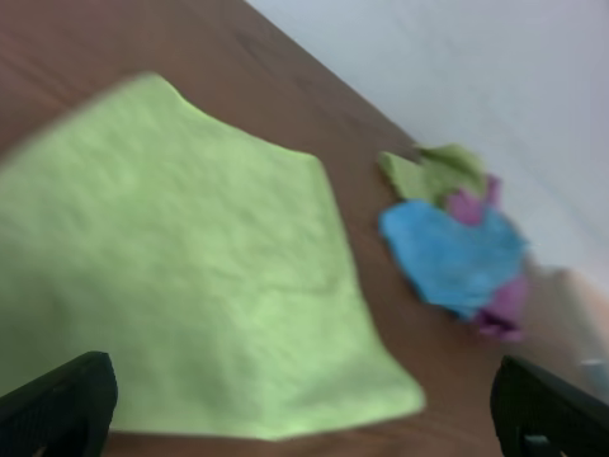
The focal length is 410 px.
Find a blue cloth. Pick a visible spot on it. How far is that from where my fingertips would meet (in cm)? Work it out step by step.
Where the fingertips would meet: at (295, 375), depth ≈ 9.5 cm
Blue cloth: at (458, 259), depth ≈ 51.8 cm
Ahead = object depth - fingertip depth = 51.8 - 9.5 = 42.3 cm
Right of the fingertips ≈ 20.1 cm
Down from the fingertips ≈ 0.4 cm
Distance = √(ahead² + right² + down²) = √(42.3² + 20.1² + 0.4²) = 46.8 cm
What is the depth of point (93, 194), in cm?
24.0
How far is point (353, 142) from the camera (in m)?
0.568
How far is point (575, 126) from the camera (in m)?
0.833
